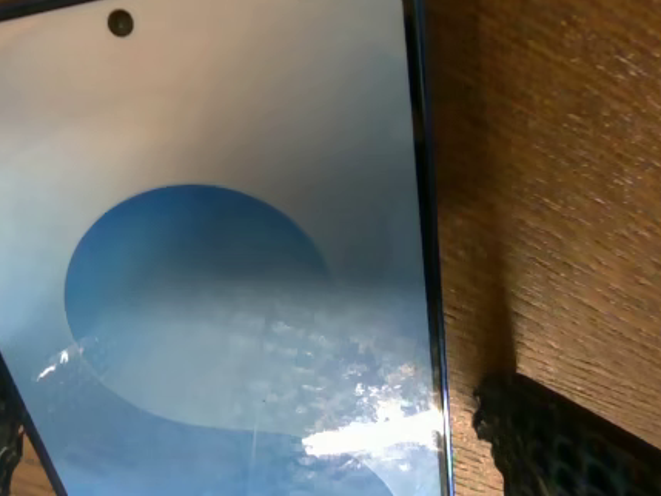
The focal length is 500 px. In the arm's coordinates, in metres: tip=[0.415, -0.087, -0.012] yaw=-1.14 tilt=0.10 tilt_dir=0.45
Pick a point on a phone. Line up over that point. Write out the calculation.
Phone: at (157, 128)
Where the gripper would land: (261, 393)
Gap right in the image ≈ -0.016 m
Gap up in the image ≈ 0.051 m
Image right, in the arm's axes = (cos(yaw), sin(yaw)) = (cos(-1.14), sin(-1.14)) = (0.418, -0.909)
Image up, in the arm's axes = (-sin(yaw), cos(yaw)) = (0.909, 0.418)
Move = gap right × image right + gap up × image up = -0.016 × (0.418, -0.909) + 0.051 × (0.909, 0.418) = (0.040, 0.036) m
Target = tip + move = (0.415, -0.087) + (0.040, 0.036) = (0.455, -0.051) m
Distance to move = √(0.040² + 0.036²) = 0.054 m
Already lined up (within 0.02 m)? 0.054 ≥ 0.02, so no
